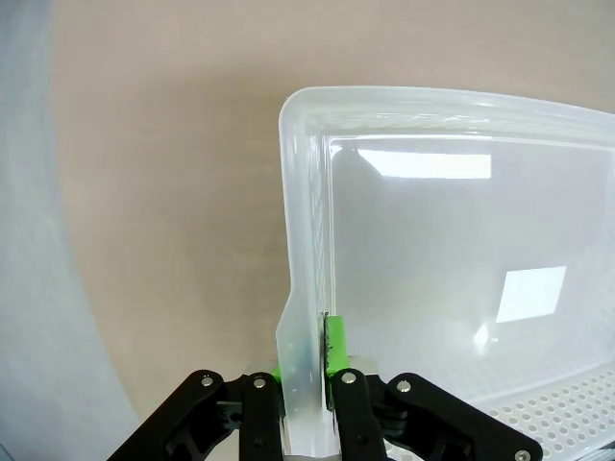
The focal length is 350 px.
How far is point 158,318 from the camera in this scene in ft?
0.66

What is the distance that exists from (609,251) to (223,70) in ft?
0.88

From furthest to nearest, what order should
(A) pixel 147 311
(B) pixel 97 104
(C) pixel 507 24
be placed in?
(A) pixel 147 311 > (B) pixel 97 104 > (C) pixel 507 24

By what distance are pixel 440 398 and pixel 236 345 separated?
14.5cm

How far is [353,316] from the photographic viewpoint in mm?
192

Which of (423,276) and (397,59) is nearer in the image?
(397,59)

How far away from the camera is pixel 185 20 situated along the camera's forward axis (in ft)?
0.48

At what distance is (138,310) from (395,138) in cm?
18.2

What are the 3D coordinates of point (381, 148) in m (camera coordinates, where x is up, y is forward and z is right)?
(0.043, 0.164, 0.036)

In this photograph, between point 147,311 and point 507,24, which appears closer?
point 507,24

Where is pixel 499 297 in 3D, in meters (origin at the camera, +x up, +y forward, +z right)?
(-0.038, 0.192, 0.119)

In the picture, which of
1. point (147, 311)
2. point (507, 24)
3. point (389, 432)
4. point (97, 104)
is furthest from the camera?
point (147, 311)

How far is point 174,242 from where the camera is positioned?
18.5cm

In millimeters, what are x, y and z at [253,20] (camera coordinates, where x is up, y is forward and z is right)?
(104, 146, -26)

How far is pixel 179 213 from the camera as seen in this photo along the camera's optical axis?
7.06 inches

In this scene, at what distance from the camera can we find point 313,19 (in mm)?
145

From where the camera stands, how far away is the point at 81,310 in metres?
0.20

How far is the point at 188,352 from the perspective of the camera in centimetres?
21.0

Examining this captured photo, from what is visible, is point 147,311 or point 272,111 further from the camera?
point 147,311

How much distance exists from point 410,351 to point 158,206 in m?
0.17

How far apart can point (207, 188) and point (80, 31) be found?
126 mm

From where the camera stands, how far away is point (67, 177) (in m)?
0.17

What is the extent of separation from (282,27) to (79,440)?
1.326 ft
